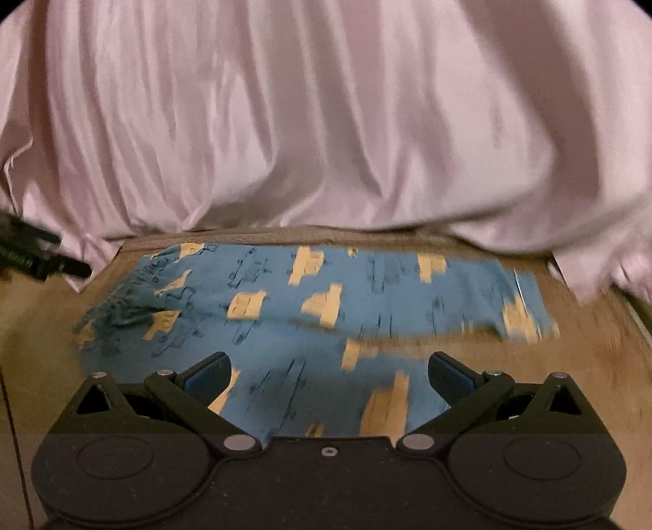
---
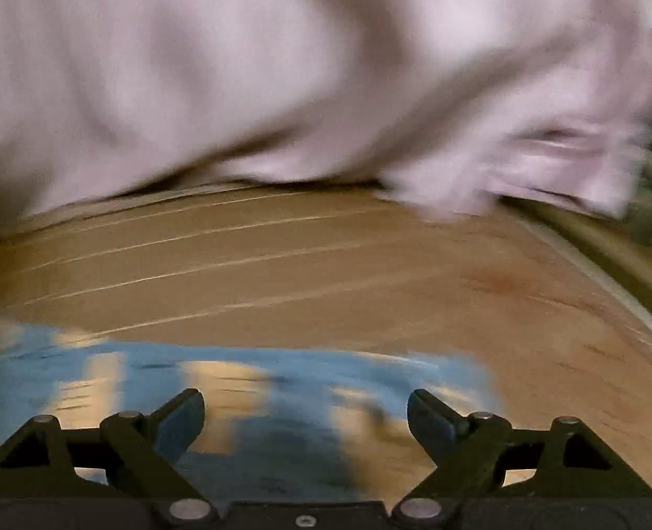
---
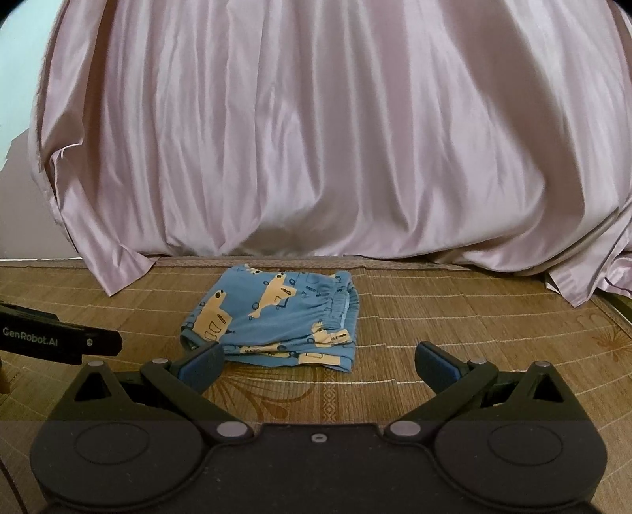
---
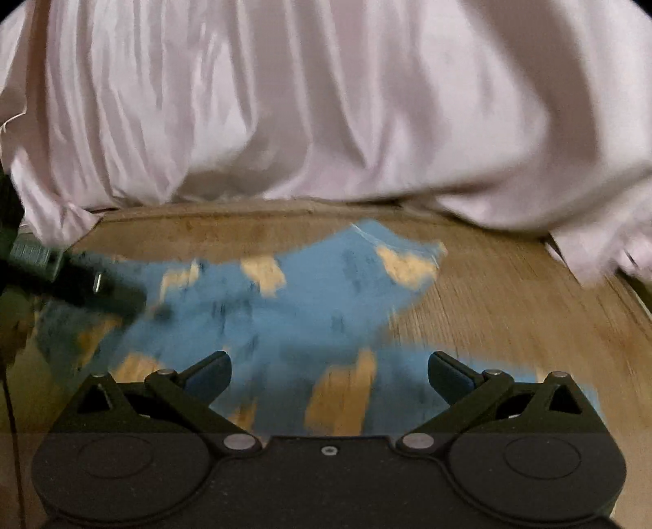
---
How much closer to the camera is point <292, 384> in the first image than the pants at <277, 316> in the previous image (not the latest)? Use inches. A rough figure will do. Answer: 3 inches
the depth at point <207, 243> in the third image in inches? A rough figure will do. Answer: Approximately 23 inches
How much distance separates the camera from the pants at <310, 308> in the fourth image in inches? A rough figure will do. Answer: Approximately 11 inches
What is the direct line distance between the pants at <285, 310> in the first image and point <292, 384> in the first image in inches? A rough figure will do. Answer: Approximately 4 inches
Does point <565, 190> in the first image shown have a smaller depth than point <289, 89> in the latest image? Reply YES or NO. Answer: YES
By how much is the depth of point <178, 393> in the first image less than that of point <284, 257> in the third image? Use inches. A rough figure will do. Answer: 19 inches
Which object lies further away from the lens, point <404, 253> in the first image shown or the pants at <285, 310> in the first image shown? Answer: Point <404, 253> in the first image shown
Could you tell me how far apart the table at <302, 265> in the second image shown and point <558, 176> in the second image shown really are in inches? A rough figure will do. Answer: Approximately 13 inches
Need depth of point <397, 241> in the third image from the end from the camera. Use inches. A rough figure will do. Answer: Approximately 14 inches
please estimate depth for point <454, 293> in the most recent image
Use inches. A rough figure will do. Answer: Approximately 12 inches
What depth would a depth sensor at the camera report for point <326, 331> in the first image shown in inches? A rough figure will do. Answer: Approximately 13 inches
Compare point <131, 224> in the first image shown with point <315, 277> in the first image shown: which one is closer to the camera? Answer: Point <315, 277> in the first image shown
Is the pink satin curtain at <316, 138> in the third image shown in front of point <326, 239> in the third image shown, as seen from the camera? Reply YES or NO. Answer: YES
